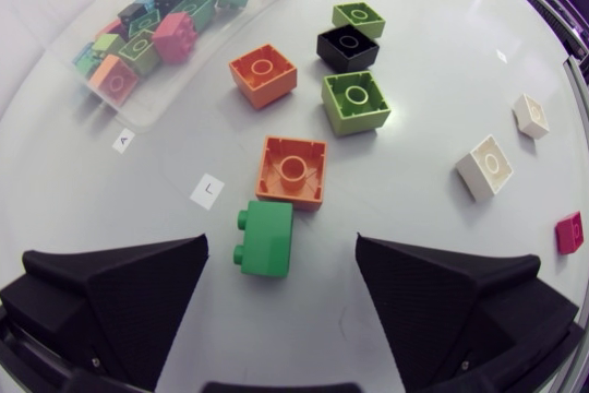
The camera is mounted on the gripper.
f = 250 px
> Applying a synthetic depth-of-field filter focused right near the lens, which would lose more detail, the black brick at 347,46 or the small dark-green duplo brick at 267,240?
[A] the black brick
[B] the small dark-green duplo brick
A
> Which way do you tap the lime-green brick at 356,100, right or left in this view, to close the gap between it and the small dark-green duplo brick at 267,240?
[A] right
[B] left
B
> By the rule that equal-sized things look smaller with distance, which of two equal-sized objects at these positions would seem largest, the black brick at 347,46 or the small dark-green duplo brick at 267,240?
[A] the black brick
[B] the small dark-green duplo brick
B
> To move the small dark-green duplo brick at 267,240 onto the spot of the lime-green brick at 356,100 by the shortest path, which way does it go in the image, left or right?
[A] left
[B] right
B
